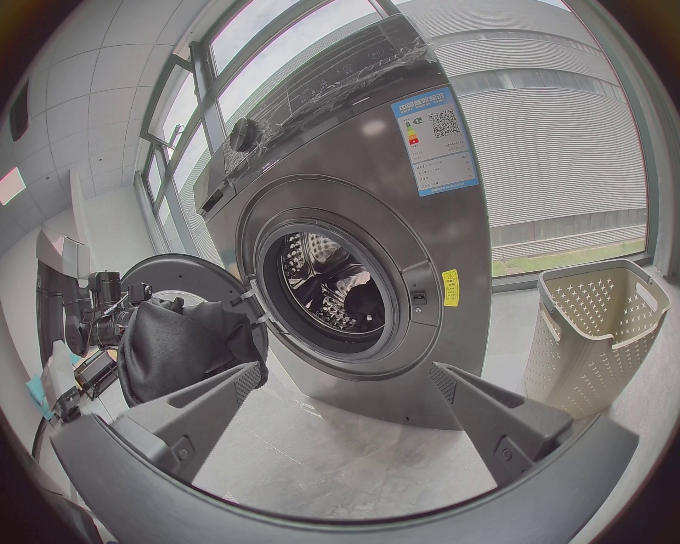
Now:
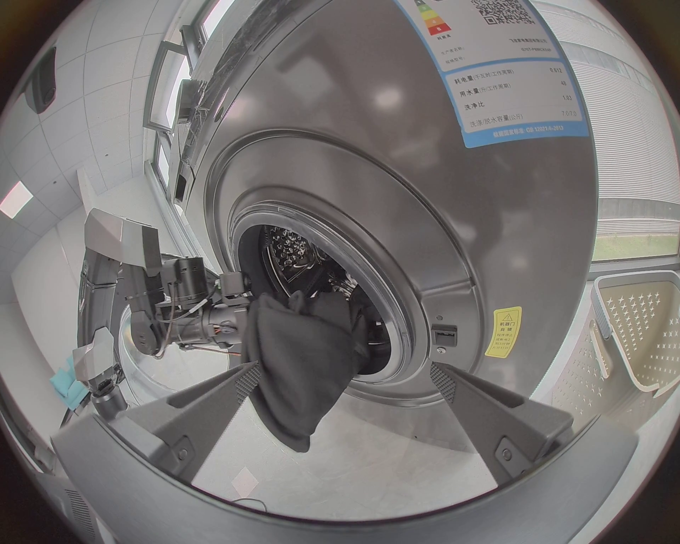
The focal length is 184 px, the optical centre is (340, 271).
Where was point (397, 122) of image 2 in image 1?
[390, 184]
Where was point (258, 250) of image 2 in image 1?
[275, 257]
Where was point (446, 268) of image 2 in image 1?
[414, 253]
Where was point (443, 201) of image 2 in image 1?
[410, 219]
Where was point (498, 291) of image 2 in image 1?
[442, 262]
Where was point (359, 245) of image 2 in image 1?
[366, 244]
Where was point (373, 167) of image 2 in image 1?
[378, 203]
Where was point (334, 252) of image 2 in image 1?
[349, 246]
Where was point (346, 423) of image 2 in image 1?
[341, 419]
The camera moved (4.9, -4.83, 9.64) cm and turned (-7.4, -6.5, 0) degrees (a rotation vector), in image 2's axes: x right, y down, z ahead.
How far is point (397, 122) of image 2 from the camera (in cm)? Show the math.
In image 1: (390, 184)
Lens distortion: too large to triangulate
Depth by eye: about 7.4 cm
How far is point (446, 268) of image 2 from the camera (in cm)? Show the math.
In image 1: (414, 253)
Lens distortion: too large to triangulate
Depth by eye: about 10.7 cm
